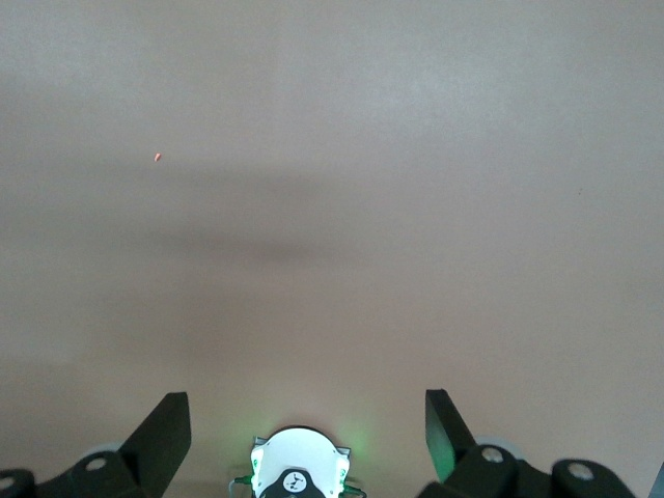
Prompt: From this vantage point, how far off is the spot at x=406, y=150?
Response: 0.601 meters or so.

Prompt: Give me the direct distance from the spot at x=616, y=177 to the spot at x=42, y=380.
Response: About 1.065 meters.

Prompt: i need the depth for the spot at x=239, y=181
Response: About 0.628 meters from the camera.

Prompt: Work out how far the spot at x=269, y=288 is from the camera's viewpoint.
Response: Close to 0.682 meters.

